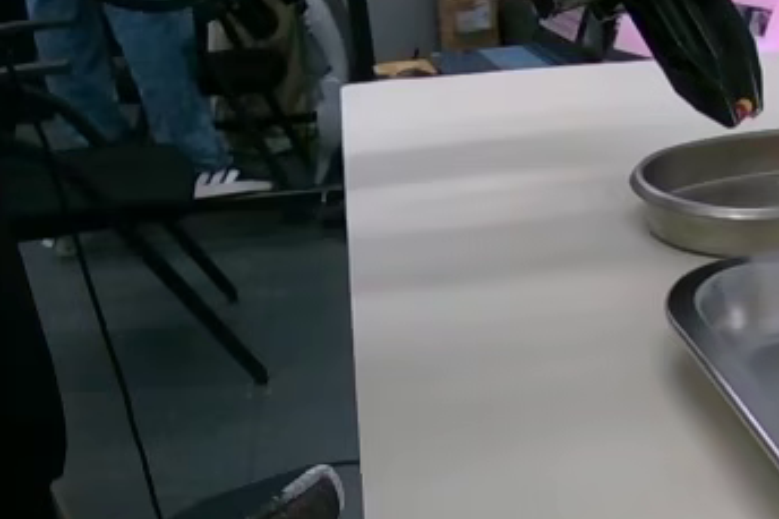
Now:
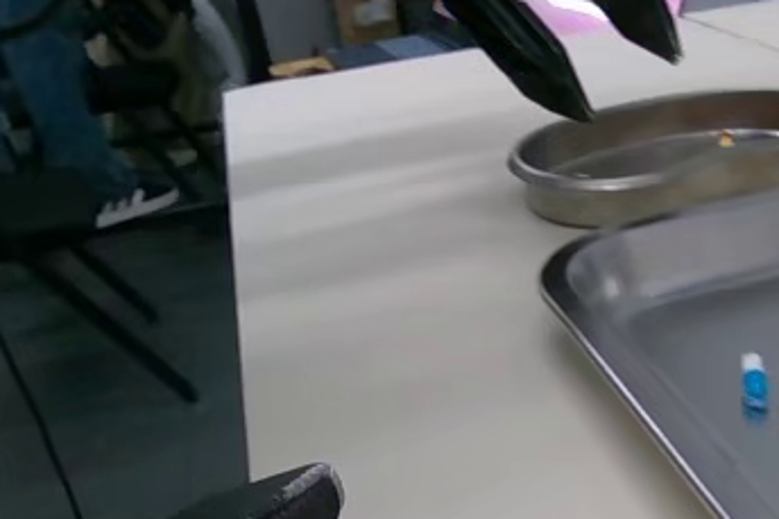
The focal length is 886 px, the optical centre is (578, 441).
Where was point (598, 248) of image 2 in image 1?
[728, 276]
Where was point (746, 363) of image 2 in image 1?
out of view
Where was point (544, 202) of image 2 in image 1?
[665, 225]
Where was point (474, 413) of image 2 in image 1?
[590, 433]
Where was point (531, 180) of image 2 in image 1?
[653, 201]
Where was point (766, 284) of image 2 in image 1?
out of view
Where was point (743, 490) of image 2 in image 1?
out of view
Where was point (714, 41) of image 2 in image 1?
out of view
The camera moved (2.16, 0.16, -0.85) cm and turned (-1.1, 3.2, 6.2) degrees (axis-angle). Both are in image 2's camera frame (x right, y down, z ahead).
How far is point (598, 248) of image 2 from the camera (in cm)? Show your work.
Match in image 1: (728, 276)
Lens distortion: small
Corrected for the turn = (728, 276) rotated by (1.1, -3.2, -6.2) degrees = (659, 247)
Parallax in x = 659 − 598 = 61 px
Pixels from centre = 659 − 578 = 81 px
Depth = (focal length × move right − pixels from centre × move ahead) / parallax = (886 × 2.16 − 81 × (-0.85)) / 61 = (1913.76 − (-68.85)) / 61 = 1982.61 / 61 = 32.5 cm
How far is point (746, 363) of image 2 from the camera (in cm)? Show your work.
Match in image 1: out of view, so can't triangulate
Estimated depth ≈ 29.1 cm
